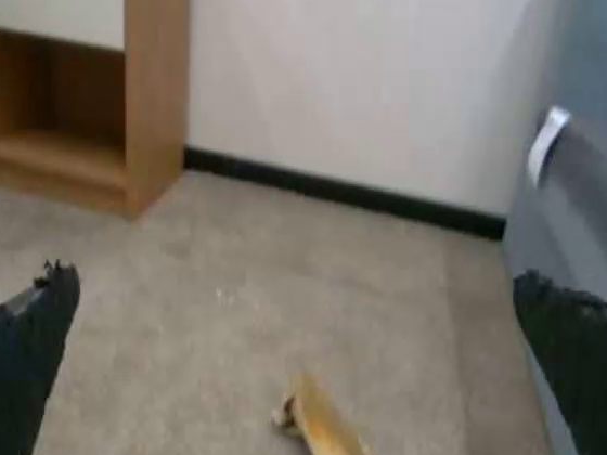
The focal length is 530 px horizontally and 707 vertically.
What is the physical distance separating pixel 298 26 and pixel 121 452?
0.895 m

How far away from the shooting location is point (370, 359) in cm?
86.2

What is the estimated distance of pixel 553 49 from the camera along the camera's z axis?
3.749ft

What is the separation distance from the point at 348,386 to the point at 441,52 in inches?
27.20

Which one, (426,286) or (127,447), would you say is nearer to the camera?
(127,447)

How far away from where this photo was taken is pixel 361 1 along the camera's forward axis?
4.104 ft

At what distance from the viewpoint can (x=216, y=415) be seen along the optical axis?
70.4 cm

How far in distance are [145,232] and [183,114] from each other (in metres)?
0.339

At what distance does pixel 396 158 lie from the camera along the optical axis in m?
1.317

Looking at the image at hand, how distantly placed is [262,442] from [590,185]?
502 mm

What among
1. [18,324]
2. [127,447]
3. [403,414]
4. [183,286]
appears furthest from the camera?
[183,286]

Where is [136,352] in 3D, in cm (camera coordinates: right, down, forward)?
(-25.8, 14.4, 78.0)

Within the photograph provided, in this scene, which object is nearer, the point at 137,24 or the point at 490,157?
the point at 137,24

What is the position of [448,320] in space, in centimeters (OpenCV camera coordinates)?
(26.5, 13.1, 99.8)

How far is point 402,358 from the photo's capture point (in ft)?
2.895

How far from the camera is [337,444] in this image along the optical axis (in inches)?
24.74

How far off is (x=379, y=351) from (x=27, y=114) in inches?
38.94

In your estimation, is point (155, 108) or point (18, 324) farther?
point (155, 108)

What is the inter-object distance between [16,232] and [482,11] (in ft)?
3.424

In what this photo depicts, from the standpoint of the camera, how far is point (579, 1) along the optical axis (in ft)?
3.486

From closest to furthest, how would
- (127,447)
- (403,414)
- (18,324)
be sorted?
(18,324), (127,447), (403,414)

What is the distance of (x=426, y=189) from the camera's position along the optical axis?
1.321m

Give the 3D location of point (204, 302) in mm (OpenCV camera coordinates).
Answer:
(-177, 100, 916)
